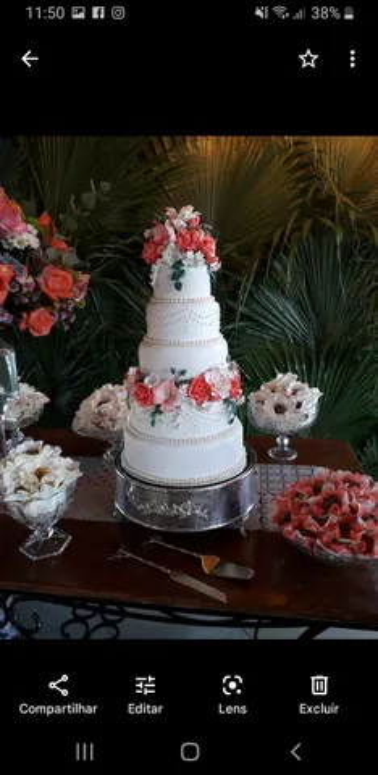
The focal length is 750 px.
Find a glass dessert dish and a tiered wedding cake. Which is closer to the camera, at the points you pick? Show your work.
Glass dessert dish: at (281, 428), depth ≈ 252.5 cm
Tiered wedding cake: at (181, 365), depth ≈ 208.6 cm
Depths: 208.6 < 252.5
Closer to the camera: tiered wedding cake
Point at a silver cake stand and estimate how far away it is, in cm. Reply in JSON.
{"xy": [188, 501], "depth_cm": 205.9}
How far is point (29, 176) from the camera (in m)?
3.458
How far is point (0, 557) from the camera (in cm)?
200.7
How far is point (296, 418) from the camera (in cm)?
250.9
